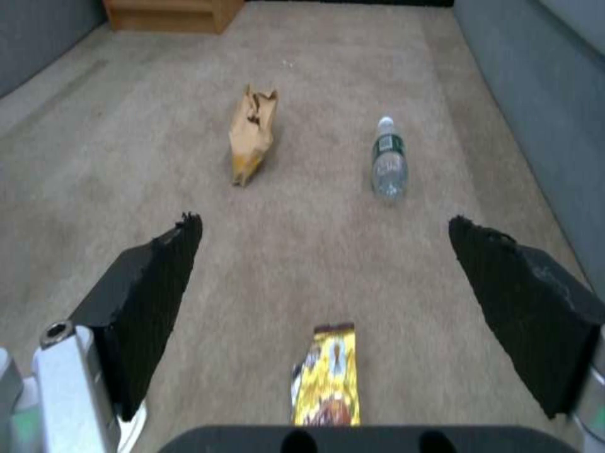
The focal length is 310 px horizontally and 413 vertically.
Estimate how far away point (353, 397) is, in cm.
31.6
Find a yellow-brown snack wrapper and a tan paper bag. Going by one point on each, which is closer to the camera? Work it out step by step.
Yellow-brown snack wrapper: pixel (328, 377), depth ≈ 33.0 cm
Tan paper bag: pixel (253, 133), depth ≈ 56.3 cm
Depths: 33.0 < 56.3
Answer: yellow-brown snack wrapper
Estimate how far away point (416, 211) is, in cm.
50.8
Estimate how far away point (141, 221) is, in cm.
50.2
